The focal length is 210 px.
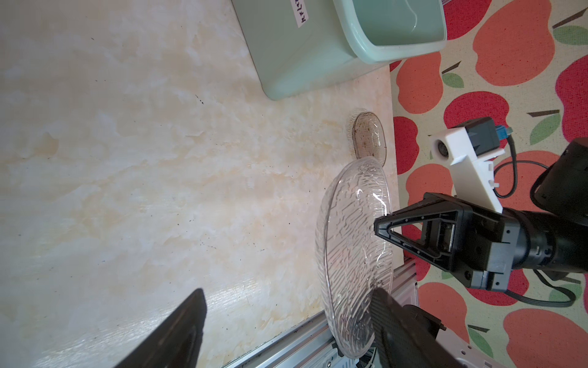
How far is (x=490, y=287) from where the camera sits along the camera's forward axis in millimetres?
184

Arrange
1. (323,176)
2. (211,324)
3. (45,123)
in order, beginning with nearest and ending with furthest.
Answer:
(45,123)
(211,324)
(323,176)

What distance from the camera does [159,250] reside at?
248 millimetres

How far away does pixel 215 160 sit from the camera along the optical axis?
29.8 centimetres

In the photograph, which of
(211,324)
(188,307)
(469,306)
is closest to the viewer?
(188,307)

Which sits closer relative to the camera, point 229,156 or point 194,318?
point 194,318

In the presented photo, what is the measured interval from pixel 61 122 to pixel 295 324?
411 mm

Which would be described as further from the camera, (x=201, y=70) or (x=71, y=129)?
(x=201, y=70)

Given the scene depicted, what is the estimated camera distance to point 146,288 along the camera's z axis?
23.8 centimetres

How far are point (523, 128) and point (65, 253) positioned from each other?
33.17 inches

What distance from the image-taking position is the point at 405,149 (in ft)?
2.281

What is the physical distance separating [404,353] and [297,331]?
354 millimetres

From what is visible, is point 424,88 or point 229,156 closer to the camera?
point 229,156

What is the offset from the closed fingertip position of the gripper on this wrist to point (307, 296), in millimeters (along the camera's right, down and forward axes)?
(34, 153, 291)

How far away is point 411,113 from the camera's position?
67.5cm

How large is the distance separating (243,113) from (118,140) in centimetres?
16.6

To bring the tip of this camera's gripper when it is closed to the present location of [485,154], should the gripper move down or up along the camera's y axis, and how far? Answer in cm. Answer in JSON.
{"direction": "up", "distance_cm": 7.4}

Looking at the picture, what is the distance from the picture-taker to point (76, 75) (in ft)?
0.706

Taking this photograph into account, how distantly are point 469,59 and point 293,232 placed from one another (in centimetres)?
64.9

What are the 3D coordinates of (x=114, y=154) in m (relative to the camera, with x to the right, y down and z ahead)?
(-0.196, -0.027, 0.229)

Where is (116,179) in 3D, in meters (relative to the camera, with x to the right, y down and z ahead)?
(-0.192, -0.001, 0.229)

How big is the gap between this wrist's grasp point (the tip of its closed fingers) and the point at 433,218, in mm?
192

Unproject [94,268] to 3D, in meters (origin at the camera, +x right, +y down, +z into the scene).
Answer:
(-0.202, 0.085, 0.212)

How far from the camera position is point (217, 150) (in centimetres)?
30.1

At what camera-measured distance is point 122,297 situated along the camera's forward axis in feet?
0.736

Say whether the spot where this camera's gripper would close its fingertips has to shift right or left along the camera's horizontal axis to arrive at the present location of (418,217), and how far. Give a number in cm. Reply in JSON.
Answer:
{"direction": "right", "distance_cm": 14.0}

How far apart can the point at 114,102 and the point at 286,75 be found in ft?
0.709
